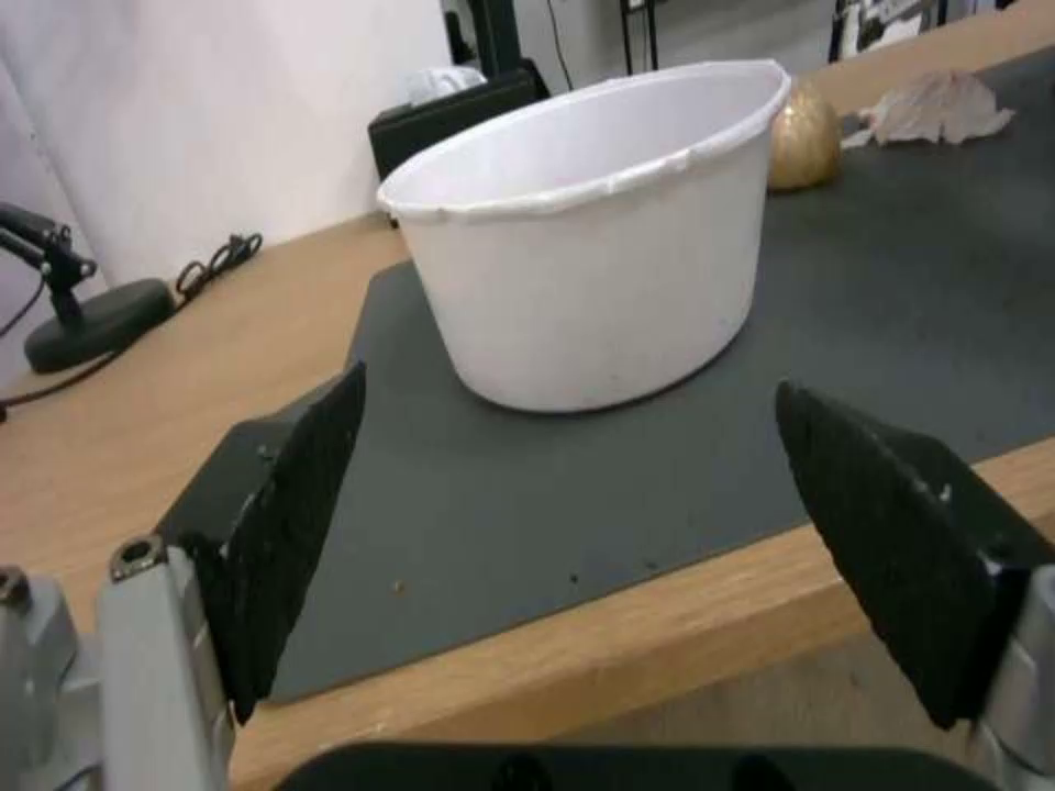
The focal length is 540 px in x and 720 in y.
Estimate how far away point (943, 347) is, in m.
0.24
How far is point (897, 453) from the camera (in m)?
0.09
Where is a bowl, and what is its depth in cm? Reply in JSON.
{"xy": [593, 286], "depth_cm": 22.9}
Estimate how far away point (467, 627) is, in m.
0.20
